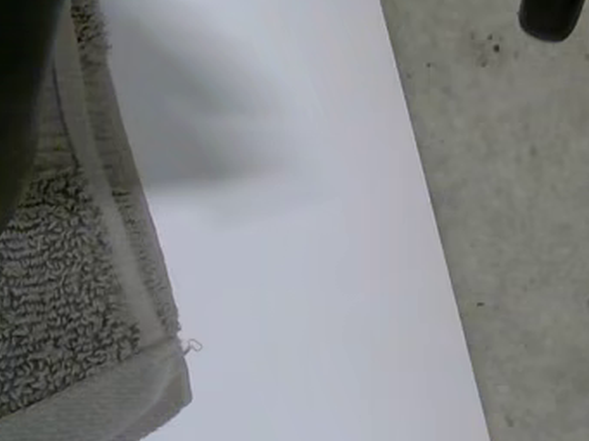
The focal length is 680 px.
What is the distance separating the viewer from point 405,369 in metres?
0.41

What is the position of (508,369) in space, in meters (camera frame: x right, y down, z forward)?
(0.169, 0.117, 0.527)

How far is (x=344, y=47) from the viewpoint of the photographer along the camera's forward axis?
43.5cm

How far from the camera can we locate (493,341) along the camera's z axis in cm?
52.9

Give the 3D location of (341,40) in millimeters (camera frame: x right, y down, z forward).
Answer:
(30, -116, 434)

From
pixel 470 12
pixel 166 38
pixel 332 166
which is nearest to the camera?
pixel 166 38

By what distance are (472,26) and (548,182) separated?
0.13m

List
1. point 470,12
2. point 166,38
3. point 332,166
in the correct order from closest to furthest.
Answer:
1. point 166,38
2. point 332,166
3. point 470,12

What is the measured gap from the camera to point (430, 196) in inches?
20.90

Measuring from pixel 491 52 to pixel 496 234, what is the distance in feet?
0.45

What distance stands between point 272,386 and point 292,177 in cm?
10.6

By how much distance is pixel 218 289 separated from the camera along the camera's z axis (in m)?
0.27

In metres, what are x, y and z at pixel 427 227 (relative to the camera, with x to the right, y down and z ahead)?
(0.100, 0.005, 0.505)

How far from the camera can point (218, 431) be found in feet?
0.85

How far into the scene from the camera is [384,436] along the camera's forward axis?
37.1cm

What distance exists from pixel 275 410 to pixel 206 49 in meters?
0.16

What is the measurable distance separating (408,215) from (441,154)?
0.07 m

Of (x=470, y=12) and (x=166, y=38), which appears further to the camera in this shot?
(x=470, y=12)

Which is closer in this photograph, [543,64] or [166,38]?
[166,38]

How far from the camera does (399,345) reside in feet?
1.36

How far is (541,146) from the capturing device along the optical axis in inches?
19.29

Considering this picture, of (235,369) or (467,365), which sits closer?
(235,369)

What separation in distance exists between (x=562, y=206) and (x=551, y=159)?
0.04m
